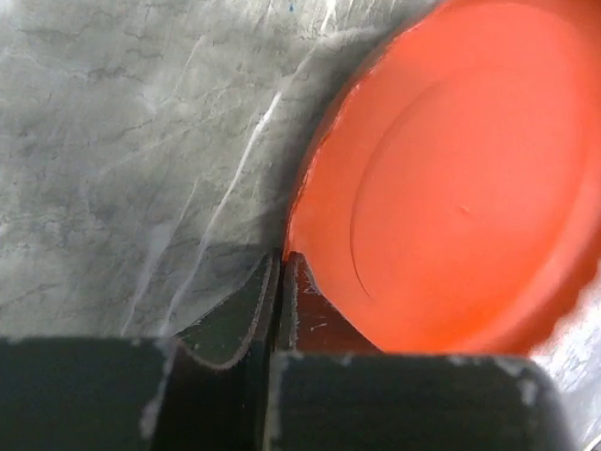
I want to know how far point [4, 299] is from the red-brown plate at [486, 167]. (Unit: cm)
16.6 centimetres.

In this picture, how far from the camera is the red-brown plate at [486, 167] (cm)?
18.3 centimetres.

If I drew a straight line from point [530, 237] to point [404, 270], how long would it be (cm)?
7.4 centimetres.

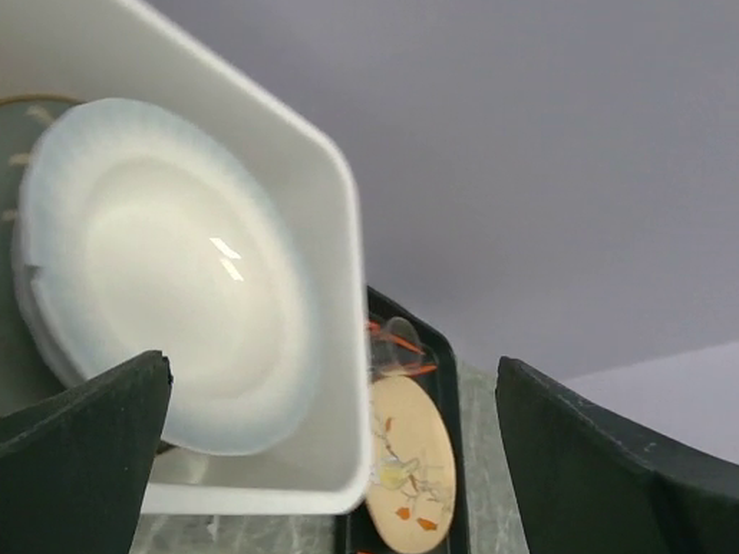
I want to know how far point [612, 7] is from point [9, 38]. (Unit: cm)
38.3 centimetres.

In this picture, how far from the camera is point [9, 38] (cm)?
32.8 centimetres.

If I drew a straight line from point [241, 111] to point [370, 154], how long would it be (cm)?
14.6 centimetres.

